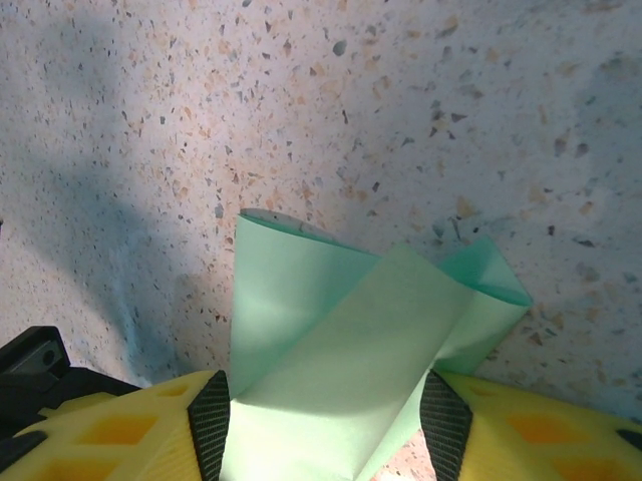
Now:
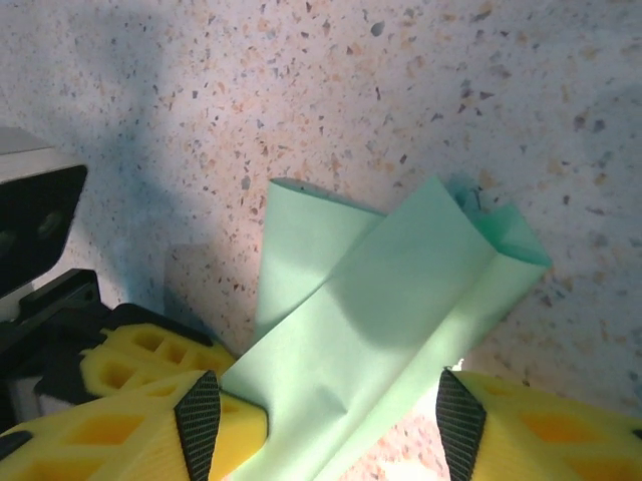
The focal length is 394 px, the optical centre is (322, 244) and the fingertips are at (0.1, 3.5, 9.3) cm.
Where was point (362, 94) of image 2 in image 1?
[329, 118]
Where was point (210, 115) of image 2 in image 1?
[179, 142]
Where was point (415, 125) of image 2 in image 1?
[386, 150]
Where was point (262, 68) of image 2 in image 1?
[226, 92]
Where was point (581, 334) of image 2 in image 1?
[575, 375]
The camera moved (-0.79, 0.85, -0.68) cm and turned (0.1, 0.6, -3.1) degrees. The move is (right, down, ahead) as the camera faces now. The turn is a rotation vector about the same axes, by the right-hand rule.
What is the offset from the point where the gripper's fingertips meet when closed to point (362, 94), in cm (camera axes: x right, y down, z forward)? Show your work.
Same point in image 1: (329, 118)
Lens distortion: small
Corrected for the turn = (329, 118) rotated by (-0.1, -0.6, 3.1) degrees = (332, 119)
Parallax in x = 332 - 362 = -30 px
Pixels from centre = 332 - 322 = 10 px
Depth = (focal length · move right - pixels from centre · move ahead) / parallax = (394 · (-0.79) - 10 · (-0.68)) / (-30) = (-311.26 - (-6.8)) / (-30) = -304.46 / (-30) = 10.1 cm
Right of the camera = (x - centre x) · depth / focal length = (362 - 322) · 10.1 / 394 = 1.0 cm
Down from the camera = (y - centre y) · depth / focal length = (94 - 244) · 10.1 / 394 = -3.8 cm
Offset = (right, down, depth) - fingertips = (1.0, -3.8, 10.1) - (0.1, 3.5, 9.3) = (0.9, -7.3, 0.8) cm
Is that point where the fingertips would close? no
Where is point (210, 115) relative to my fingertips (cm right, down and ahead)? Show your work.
Same point in image 1: (179, 142)
Lens distortion: small
Corrected for the turn = (179, 142) rotated by (-0.1, -0.6, 3.1) degrees = (180, 135)
Parallax in x = 180 - 210 = -30 px
Pixels from centre = 180 - 322 = -142 px
Depth = (focal length · move right - pixels from centre · move ahead) / parallax = (394 · (-0.79) - (-142) · (-0.68)) / (-30) = (-311.26 - 96.56) / (-30) = -407.82 / (-30) = 13.6 cm
Right of the camera = (x - centre x) · depth / focal length = (210 - 322) · 13.6 / 394 = -3.9 cm
Down from the camera = (y - centre y) · depth / focal length = (115 - 244) · 13.6 / 394 = -4.5 cm
Offset = (right, down, depth) - fingertips = (-3.9, -4.5, 13.6) - (0.1, 3.5, 9.3) = (-4.0, -8.0, 4.3) cm
Is that point where the fingertips would close? no
